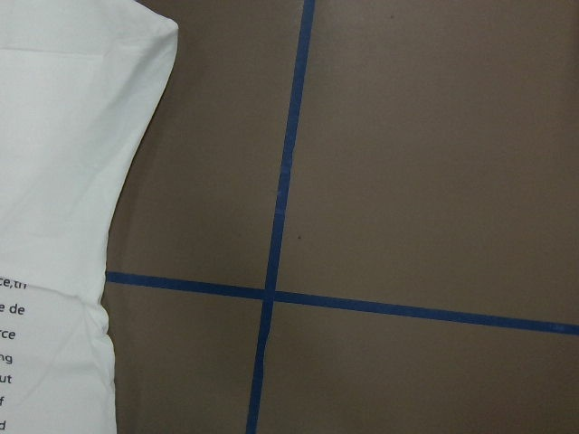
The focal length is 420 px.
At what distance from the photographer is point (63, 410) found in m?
0.381

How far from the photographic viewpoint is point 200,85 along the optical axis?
1.221 ft

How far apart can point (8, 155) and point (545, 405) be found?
1.800 feet

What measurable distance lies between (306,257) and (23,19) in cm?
32.4

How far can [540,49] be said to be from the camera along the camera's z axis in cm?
38.1

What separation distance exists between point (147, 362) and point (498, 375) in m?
0.331

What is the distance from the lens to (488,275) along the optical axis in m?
0.392

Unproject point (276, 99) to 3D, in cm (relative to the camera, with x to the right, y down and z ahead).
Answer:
(-1.3, -10.4, 37.5)

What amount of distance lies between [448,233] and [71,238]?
0.341 metres

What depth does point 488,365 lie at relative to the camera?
397mm

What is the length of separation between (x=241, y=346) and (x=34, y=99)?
0.287 metres

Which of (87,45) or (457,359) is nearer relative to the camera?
(87,45)

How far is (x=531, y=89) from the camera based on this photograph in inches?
15.07

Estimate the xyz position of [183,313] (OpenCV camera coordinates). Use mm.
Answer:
(-98, 89, 383)

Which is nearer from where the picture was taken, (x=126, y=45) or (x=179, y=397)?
(x=126, y=45)

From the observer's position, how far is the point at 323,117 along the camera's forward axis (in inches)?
14.85

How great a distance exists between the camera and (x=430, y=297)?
0.391 m

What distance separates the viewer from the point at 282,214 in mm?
381

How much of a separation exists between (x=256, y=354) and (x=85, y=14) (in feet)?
1.114

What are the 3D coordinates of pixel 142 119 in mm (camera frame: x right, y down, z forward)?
(-130, -84, 366)
